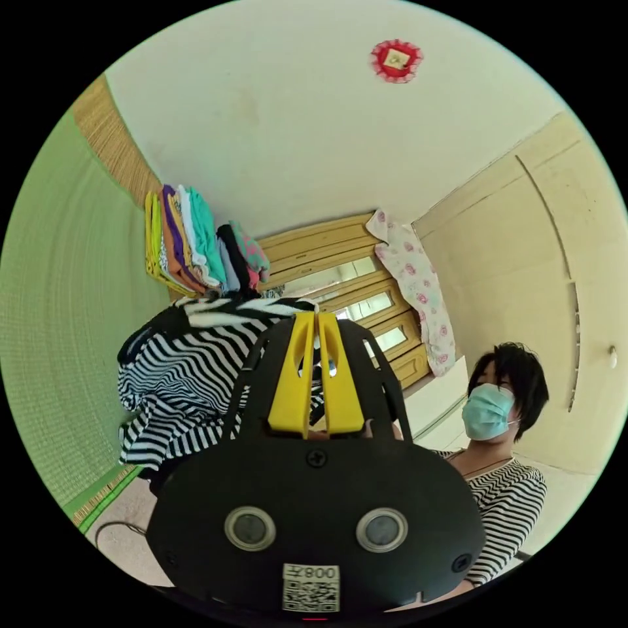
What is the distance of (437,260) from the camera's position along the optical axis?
2441 millimetres

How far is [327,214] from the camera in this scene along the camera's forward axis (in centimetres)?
171.2

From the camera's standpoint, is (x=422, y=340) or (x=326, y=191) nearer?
(x=326, y=191)

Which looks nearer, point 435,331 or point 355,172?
point 355,172

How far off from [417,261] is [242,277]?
1.917 meters

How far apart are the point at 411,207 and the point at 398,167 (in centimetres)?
105.0

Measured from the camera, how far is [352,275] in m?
1.857

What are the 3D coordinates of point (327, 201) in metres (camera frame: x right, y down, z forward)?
(0.101, -1.085, 1.485)

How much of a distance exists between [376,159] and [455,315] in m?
2.506

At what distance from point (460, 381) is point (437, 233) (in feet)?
7.269

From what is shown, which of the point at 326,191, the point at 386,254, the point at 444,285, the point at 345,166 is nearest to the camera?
the point at 345,166

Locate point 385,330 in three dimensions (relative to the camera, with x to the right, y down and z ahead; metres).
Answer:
(0.751, 0.108, 1.908)

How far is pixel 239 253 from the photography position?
109.3 cm

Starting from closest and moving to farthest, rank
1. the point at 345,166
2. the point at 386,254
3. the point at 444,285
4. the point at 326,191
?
the point at 345,166, the point at 326,191, the point at 386,254, the point at 444,285

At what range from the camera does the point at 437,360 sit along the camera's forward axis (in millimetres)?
1950

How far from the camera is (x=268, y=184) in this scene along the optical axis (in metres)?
1.026

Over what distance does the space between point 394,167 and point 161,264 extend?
1780 millimetres

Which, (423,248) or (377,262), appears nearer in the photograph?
(377,262)

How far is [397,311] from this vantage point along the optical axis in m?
1.933

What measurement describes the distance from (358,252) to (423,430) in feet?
8.054

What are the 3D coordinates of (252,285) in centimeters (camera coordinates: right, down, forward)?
(-46.3, -24.8, 126.1)

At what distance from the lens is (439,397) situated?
6.583ft

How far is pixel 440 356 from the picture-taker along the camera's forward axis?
1937mm
